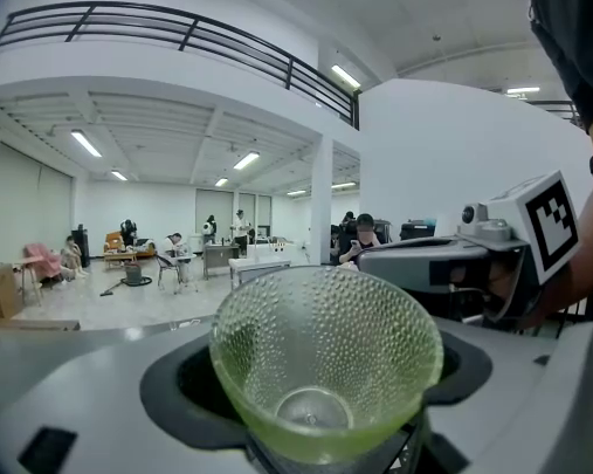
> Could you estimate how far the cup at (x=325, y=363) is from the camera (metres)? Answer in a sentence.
The distance between the lens and the cup at (x=325, y=363) is 0.09 meters.
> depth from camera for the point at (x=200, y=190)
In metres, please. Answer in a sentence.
Measured from the camera, the point at (x=200, y=190) is 5.59 meters away.
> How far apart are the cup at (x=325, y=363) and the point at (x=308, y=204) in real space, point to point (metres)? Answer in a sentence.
Measured in 3D, the distance from the cup at (x=325, y=363) to the point at (x=308, y=204) is 6.06 meters.
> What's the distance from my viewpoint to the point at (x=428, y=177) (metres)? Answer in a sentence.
The depth of the point at (x=428, y=177) is 2.12 meters.
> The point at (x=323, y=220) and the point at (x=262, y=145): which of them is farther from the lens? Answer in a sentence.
Out of the point at (x=323, y=220) and the point at (x=262, y=145), the one further from the camera is the point at (x=262, y=145).
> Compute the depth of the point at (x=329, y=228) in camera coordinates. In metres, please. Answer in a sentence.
Measured from the camera, the point at (x=329, y=228) is 2.72 meters away.
